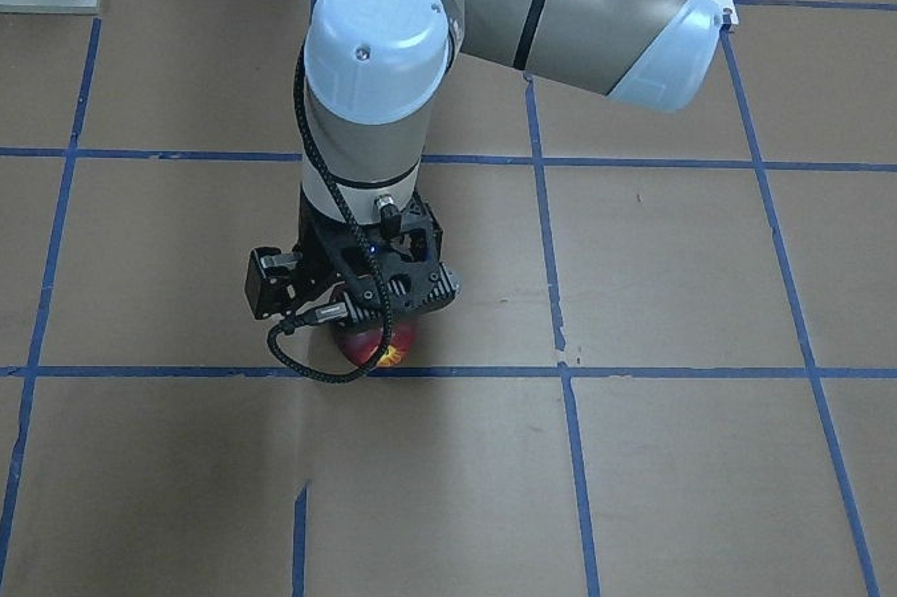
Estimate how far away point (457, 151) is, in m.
0.985
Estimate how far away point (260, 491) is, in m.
0.797
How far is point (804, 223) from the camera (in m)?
0.954
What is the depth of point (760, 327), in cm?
90.0
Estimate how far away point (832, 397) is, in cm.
86.4
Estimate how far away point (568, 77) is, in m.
0.576
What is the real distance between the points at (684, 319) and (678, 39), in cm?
41.9
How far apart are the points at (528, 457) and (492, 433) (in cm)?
3.8
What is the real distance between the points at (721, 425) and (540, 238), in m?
0.245
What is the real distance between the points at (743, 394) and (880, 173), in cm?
32.1
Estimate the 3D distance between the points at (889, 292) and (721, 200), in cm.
18.4
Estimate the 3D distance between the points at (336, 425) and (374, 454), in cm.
4.3
